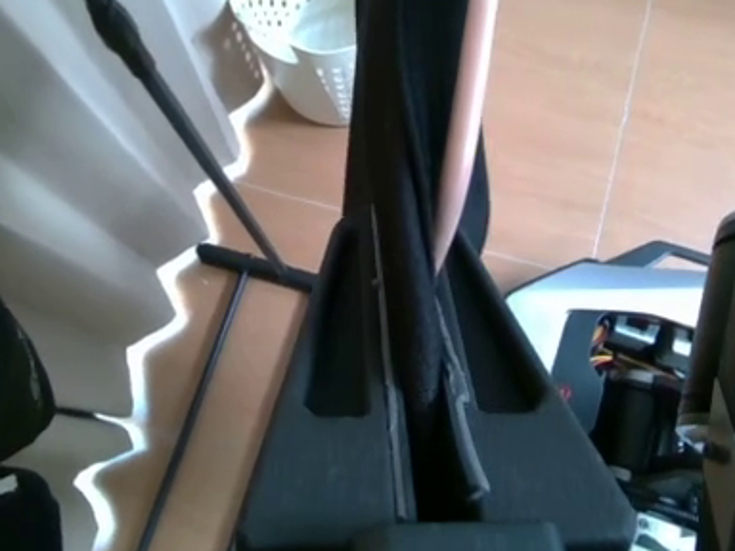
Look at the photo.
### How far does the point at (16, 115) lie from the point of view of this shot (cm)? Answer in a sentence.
It's roughly 73.4 centimeters from the lens.

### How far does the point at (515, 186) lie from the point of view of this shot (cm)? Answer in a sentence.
It's roughly 140.2 centimeters from the lens.

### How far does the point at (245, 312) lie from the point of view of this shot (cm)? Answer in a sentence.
It's roughly 135.6 centimeters from the lens.

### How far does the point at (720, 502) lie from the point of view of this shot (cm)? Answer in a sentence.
It's roughly 34.9 centimeters from the lens.

